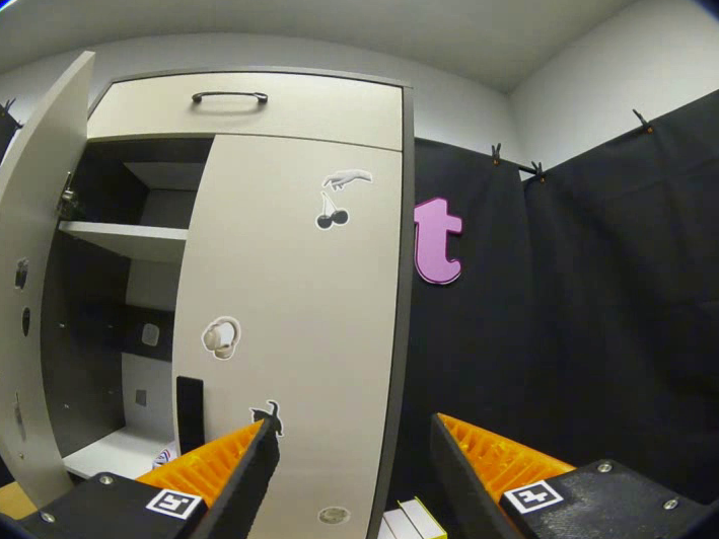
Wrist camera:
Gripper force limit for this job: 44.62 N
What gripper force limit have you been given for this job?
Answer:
My gripper force limit for this job is 44.62 N.
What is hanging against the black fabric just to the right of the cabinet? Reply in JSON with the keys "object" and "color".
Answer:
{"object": "letter t", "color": "pink"}
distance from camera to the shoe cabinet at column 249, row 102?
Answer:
34.5 cm.
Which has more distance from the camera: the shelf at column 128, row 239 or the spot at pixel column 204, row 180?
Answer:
The shelf at column 128, row 239.
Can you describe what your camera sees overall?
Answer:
A tall cream cabinet with dark grey edges stands in front of me, with its left door swung open to show the shelves inside and several stickers on its doors. To the right, black fabric held up by clips covers the walls, with a pink letter hanging on it. My two orange-padded gripper fingers reach in from the bottom of the view.
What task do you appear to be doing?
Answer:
I seem to be opening or closing the cabinet's doors, though a single image doesn't make it certain.
